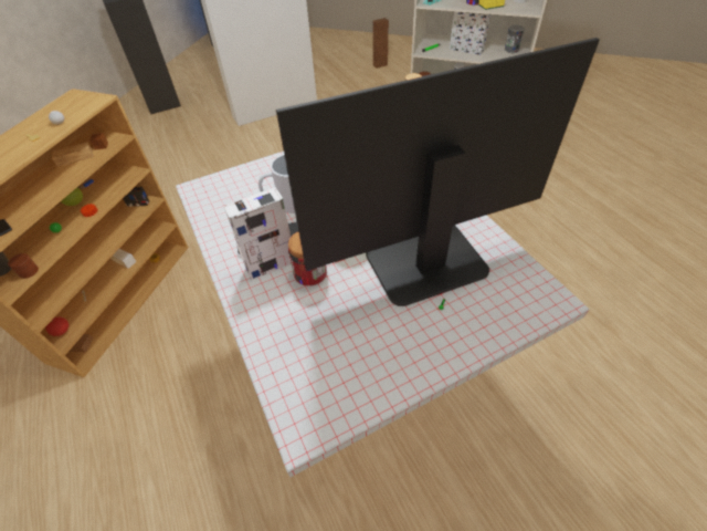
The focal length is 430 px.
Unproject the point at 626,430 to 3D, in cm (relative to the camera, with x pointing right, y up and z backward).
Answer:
(87.7, -52.9, -138.2)

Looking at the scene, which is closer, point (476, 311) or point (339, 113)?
point (339, 113)

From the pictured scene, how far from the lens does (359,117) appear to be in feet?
1.946

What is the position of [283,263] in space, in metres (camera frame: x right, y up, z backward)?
(-0.147, 0.003, -0.901)

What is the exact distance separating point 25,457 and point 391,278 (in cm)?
139.4

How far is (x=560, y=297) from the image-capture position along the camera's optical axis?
831 millimetres

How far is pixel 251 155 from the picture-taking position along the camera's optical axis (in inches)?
97.41

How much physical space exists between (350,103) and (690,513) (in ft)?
4.862

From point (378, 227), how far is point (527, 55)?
1.127 feet

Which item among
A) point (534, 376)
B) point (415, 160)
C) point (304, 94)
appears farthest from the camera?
point (304, 94)

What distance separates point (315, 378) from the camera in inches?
29.06

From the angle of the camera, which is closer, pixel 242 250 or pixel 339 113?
pixel 339 113

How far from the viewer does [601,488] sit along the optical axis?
50.23 inches

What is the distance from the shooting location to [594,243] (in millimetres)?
1920

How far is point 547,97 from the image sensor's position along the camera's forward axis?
694 millimetres

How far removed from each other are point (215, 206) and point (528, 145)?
708 millimetres

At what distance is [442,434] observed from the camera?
4.585ft
